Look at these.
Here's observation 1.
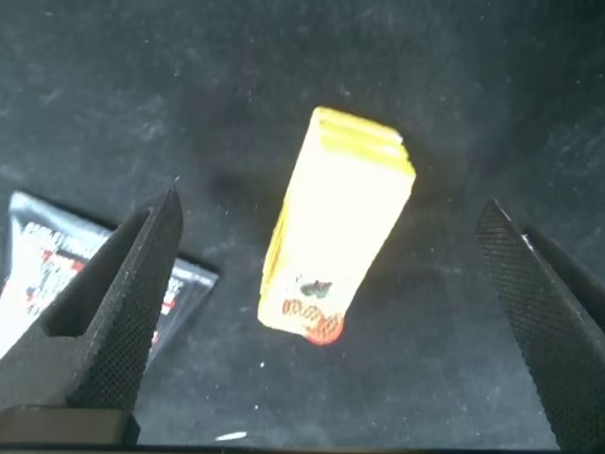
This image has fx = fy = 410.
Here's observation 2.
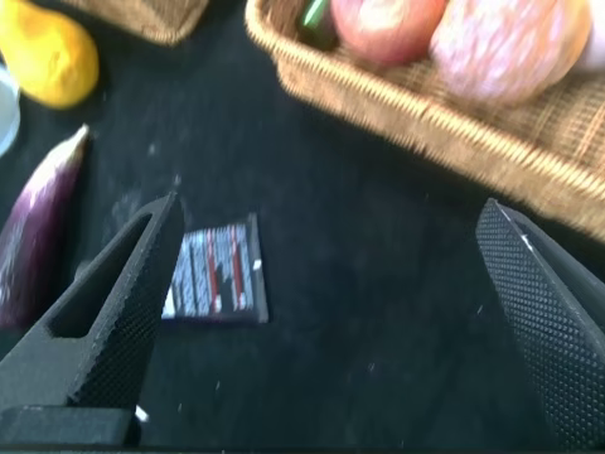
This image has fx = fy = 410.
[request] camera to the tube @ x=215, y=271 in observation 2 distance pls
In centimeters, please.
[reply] 28.7
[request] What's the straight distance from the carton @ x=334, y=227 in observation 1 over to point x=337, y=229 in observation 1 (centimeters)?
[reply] 0.1
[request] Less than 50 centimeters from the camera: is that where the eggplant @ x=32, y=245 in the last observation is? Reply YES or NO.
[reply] YES
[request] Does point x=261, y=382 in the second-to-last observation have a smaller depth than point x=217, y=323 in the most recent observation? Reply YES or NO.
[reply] YES
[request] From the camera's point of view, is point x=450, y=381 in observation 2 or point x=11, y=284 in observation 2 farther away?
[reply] point x=11, y=284 in observation 2
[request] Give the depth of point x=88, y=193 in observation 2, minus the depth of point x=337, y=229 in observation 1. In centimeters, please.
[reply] 24.2
